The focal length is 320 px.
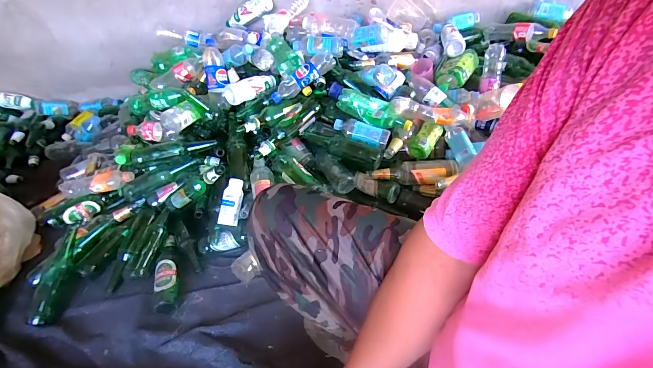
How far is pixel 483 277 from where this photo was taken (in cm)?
26.4

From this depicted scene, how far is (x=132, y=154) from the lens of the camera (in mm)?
1003

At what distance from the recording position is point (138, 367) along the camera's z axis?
0.785 meters

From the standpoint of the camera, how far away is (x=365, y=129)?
38.09 inches

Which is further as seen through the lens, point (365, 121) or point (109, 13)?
point (109, 13)

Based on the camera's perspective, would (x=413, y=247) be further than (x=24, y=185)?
No

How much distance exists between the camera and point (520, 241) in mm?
214

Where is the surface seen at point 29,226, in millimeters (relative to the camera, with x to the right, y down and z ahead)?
(-959, 136, 1040)

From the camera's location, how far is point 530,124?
0.755ft

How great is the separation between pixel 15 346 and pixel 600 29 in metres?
1.253

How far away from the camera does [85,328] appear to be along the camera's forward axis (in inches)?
33.89

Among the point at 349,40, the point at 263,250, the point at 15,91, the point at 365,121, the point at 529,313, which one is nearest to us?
the point at 529,313

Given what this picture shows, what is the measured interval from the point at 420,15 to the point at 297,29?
472mm

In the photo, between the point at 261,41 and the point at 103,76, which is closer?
the point at 261,41

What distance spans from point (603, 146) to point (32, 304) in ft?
4.040

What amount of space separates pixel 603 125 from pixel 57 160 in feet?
5.468

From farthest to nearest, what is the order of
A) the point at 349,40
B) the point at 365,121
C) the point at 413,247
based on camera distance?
1. the point at 349,40
2. the point at 365,121
3. the point at 413,247

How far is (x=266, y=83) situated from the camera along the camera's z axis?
1.061 m

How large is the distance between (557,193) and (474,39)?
126.5cm

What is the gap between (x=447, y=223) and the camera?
1.069ft

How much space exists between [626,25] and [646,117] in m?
0.054

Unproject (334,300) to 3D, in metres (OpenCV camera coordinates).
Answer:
(0.010, 0.161, 0.447)

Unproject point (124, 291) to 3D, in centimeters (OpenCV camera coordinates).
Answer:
(-58.9, 31.2, 93.8)
